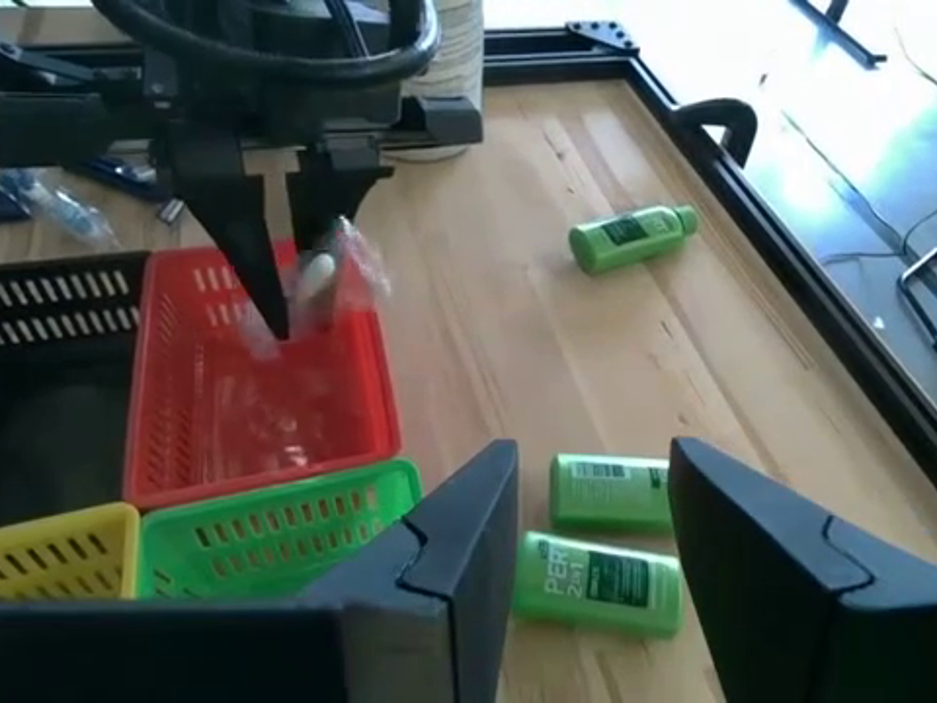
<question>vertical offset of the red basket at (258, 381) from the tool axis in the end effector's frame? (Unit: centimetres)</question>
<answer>down: 8.7 cm</answer>
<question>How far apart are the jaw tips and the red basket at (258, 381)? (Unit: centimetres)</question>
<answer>30.6 cm</answer>
